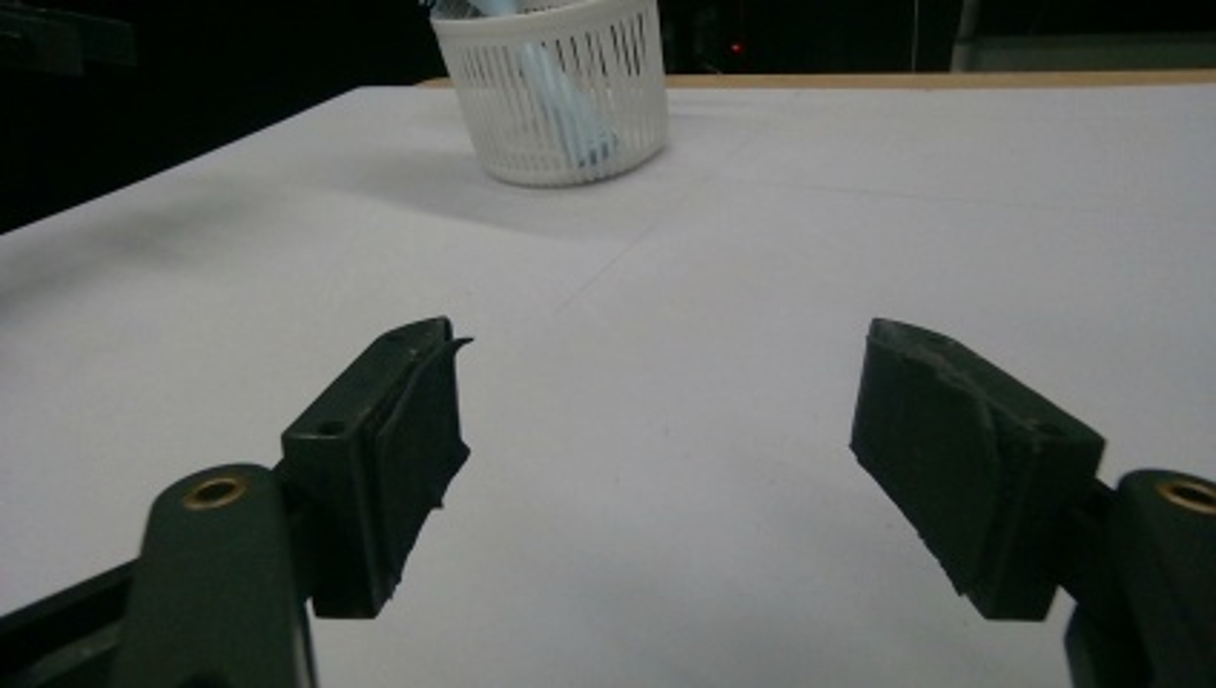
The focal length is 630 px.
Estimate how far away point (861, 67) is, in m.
1.540
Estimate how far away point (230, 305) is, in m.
0.318
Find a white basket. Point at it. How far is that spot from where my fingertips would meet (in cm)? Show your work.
Where the fingertips would meet: pixel (656, 380), depth ~ 11.2 cm
White basket: pixel (554, 67), depth ~ 31.7 cm
Forward = object depth - fingertip depth = 31.7 - 11.2 = 20.5 cm
Right of the fingertips ~ -3.5 cm
Down from the fingertips ~ -14.7 cm
Total distance = sqrt(forward**2 + right**2 + down**2) = sqrt(20.5**2 + (-3.5)**2 + (-14.7)**2) = 25.5 cm
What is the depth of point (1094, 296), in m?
0.208
